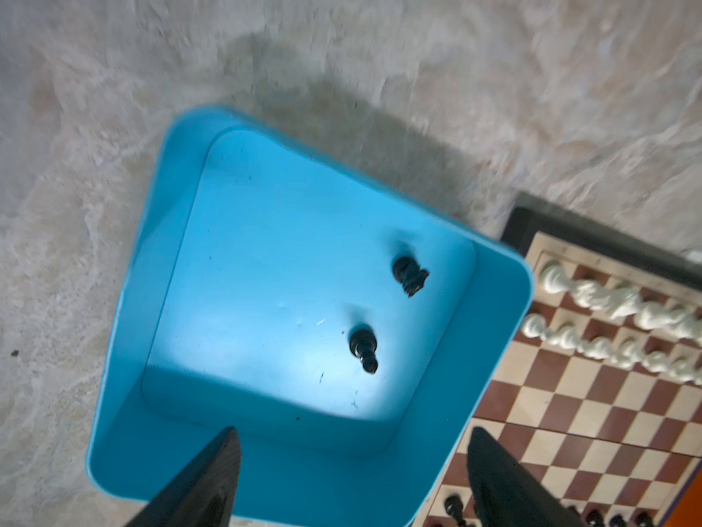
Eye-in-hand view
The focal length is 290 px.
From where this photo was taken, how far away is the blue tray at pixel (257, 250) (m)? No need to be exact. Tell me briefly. Approximately 0.18 meters.
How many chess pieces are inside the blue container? Two pieces.
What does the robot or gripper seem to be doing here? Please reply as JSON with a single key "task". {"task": "moving chess pieces between the blue bin and the chessboard"}
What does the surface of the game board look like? It has a checkered pattern of brown and cream squares.
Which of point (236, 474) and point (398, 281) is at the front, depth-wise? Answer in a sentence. Point (236, 474) is nearer the lens.
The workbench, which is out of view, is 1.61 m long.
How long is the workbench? 1.61 m
